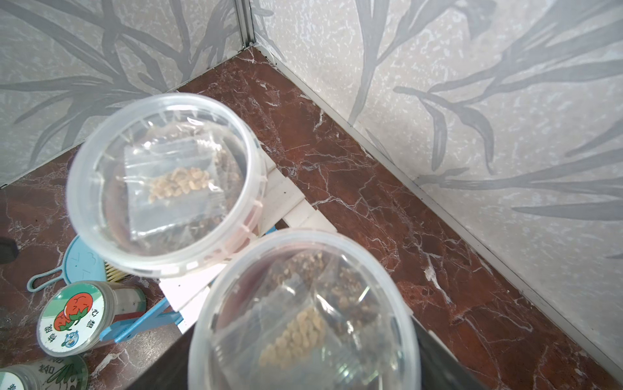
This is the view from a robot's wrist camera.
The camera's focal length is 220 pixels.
I want the depth gap: how far behind the surface at (554,144) is the surface at (417,112)? No need to be exact.

11 centimetres

Is the separation between the surface at (351,96) and the camera under 60 centimetres? Answer yes or no.

yes

Tell me the distance between the surface at (417,112) and the surface at (205,56). No need to be exact.

56 centimetres

What distance is the surface at (112,212) from the camera at? No need to be exact.

8 centimetres

Which has the lower depth value, the surface at (196,372) or the surface at (205,56)?

the surface at (196,372)

What's the range from the camera to the surface at (79,122)? No need to be exact.

50 centimetres

Next, the distance between the surface at (351,96) and the surface at (112,212). No need to be exact.

50 centimetres

